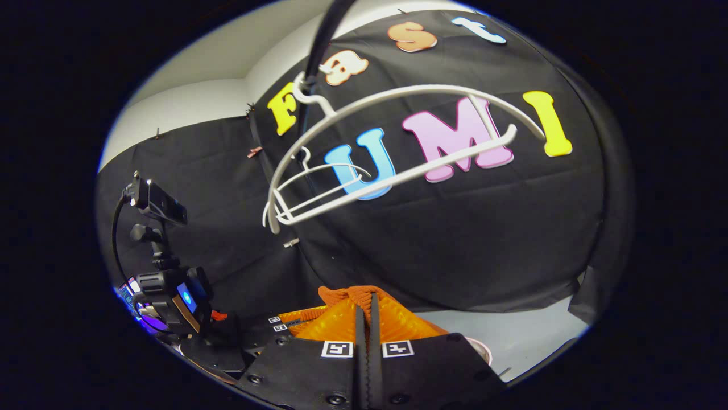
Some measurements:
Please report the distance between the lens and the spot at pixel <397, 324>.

The spot at pixel <397, 324> sits about 3.5 inches away.

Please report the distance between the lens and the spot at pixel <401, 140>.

The spot at pixel <401, 140> sits about 25.2 inches away.

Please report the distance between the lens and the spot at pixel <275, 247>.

The spot at pixel <275, 247> sits about 42.1 inches away.

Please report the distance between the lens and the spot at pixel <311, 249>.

The spot at pixel <311, 249> sits about 44.6 inches away.

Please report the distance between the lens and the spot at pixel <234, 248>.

The spot at pixel <234, 248> sits about 33.6 inches away.

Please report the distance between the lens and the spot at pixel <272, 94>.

The spot at pixel <272, 94> sits about 32.5 inches away.

